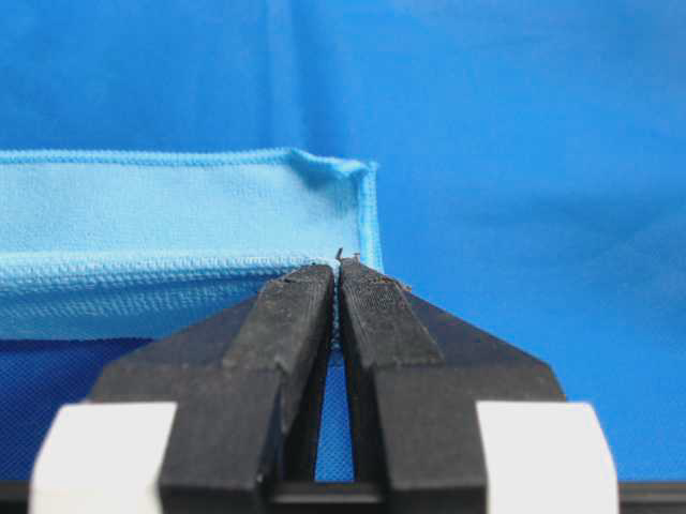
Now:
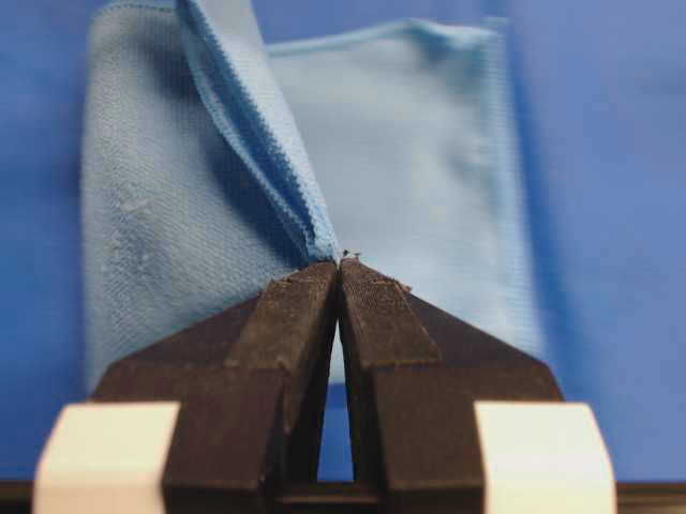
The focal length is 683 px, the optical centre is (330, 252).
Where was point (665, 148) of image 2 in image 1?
[465, 282]
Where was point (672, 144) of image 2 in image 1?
[473, 277]
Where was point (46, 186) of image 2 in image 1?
out of view
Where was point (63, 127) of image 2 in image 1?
out of view
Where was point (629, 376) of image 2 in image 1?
out of view
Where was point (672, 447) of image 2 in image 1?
out of view
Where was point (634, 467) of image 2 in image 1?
out of view
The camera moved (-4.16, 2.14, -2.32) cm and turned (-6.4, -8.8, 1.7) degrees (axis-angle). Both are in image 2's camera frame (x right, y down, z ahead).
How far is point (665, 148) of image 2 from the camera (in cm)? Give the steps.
Same point in image 1: (465, 282)
Lens distortion: small
Corrected for the turn = (465, 282) rotated by (6.4, 8.8, -1.7) degrees = (578, 199)
Shift in x = 578 − 665 = -87 px
Pixels from centre = 578 − 330 = 248 px
Depth = (focal length × move right − pixels from centre × move ahead) ÷ shift = (683 × (-4.16) − 248 × (-2.32)) ÷ (-87) = (-2841.28 − (-575.36)) ÷ (-87) = -2265.92 ÷ (-87) = 26.0 cm
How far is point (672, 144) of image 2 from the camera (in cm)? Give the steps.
Same point in image 1: (473, 277)
Lens distortion: small
Corrected for the turn = (473, 277) rotated by (6.4, 8.8, -1.7) degrees = (587, 194)
Shift in x = 587 − 672 = -85 px
Pixels from centre = 587 − 330 = 257 px
Depth = (focal length × move right − pixels from centre × move ahead) ÷ shift = (683 × (-4.16) − 257 × (-2.32)) ÷ (-85) = (-2841.28 − (-596.24)) ÷ (-85) = -2245.04 ÷ (-85) = 26.4 cm
